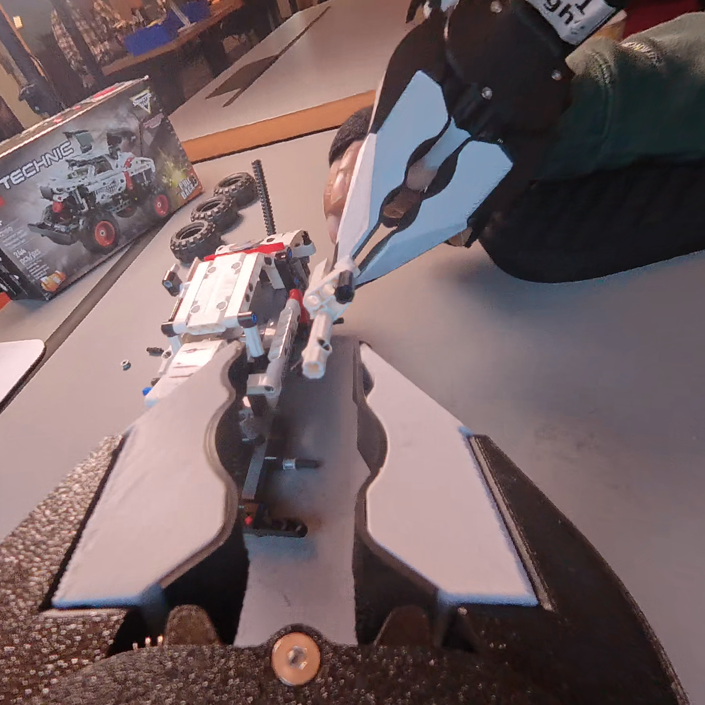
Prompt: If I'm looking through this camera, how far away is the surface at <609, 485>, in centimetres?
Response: 19.5

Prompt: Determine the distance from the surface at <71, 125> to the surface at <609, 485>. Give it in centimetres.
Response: 59.4

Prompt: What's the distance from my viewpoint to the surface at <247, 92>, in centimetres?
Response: 84.3

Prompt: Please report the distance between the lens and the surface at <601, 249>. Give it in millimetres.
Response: 290

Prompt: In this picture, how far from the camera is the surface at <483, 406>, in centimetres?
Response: 24.1

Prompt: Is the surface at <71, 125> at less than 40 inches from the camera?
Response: yep

